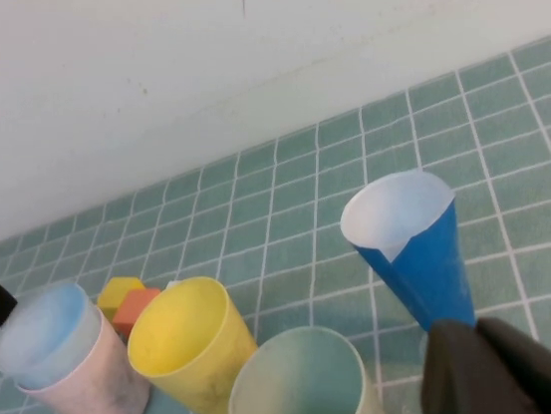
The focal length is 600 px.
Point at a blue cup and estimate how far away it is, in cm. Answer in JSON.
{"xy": [399, 221], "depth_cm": 31.8}
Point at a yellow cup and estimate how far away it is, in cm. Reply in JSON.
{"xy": [190, 342], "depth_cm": 44.1}
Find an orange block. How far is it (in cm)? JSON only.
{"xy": [137, 297], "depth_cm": 53.3}
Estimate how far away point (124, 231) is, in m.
0.672
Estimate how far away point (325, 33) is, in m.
0.572
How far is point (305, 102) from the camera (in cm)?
62.5
